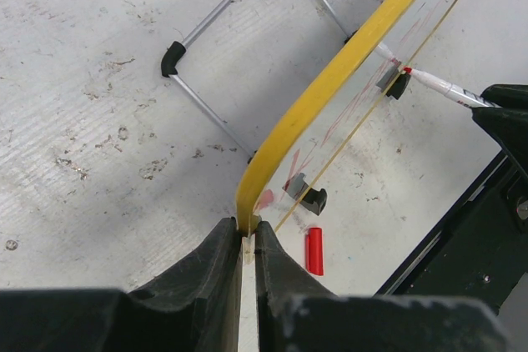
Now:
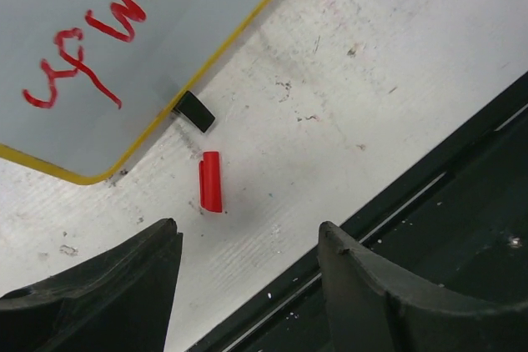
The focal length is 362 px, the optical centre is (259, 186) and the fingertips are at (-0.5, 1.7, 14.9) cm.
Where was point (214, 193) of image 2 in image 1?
[320, 260]
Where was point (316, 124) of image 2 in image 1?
[378, 203]
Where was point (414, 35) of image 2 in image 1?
[433, 138]
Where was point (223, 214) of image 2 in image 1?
[322, 276]
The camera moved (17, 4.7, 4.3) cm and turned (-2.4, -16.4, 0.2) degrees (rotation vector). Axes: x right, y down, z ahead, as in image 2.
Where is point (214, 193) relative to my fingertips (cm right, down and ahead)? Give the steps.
Same point in image 1: (320, 260)
Lens distortion: small
Corrected for the turn = (320, 260) rotated by (2.4, 16.4, -0.2) degrees = (435, 250)
Disparity in x = 435 - 214 = 221 px
Pixels from centre = 435 - 259 = 176 px
Depth = (focal length × move right - pixels from centre × move ahead) / disparity = (362 × 17 - 176 × 4.3) / 221 = (6154 - 756.8) / 221 = 5397.2 / 221 = 24.4 cm
Right of the camera = (x - centre x) × depth / focal length = (214 - 259) × 24.4 / 362 = -3.0 cm
Down from the camera = (y - centre y) × depth / focal length = (193 - 186) × 24.4 / 362 = 0.5 cm
Offset = (right, down, depth) - fingertips = (-3.0, 0.5, 24.4) - (-0.5, 1.7, 14.9) = (-2.5, -1.2, 9.5) cm
Between the fingers? no
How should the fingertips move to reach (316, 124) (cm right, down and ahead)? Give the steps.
Same point in image 1: (378, 203)
Lens distortion: small
Corrected for the turn = (378, 203) rotated by (2.4, 16.4, -0.2) degrees = (509, 188)
Disparity in x = 509 - 316 = 193 px
Pixels from centre = 509 - 259 = 250 px
Depth = (focal length × move right - pixels from centre × move ahead) / disparity = (362 × 17 - 250 × 4.3) / 193 = (6154 - 1075) / 193 = 5079 / 193 = 26.3 cm
Right of the camera = (x - centre x) × depth / focal length = (316 - 259) × 26.3 / 362 = 4.1 cm
Down from the camera = (y - centre y) × depth / focal length = (124 - 186) × 26.3 / 362 = -4.5 cm
Offset = (right, down, depth) - fingertips = (4.1, -4.5, 26.3) - (-0.5, 1.7, 14.9) = (4.6, -6.2, 11.4) cm
Between the fingers? no
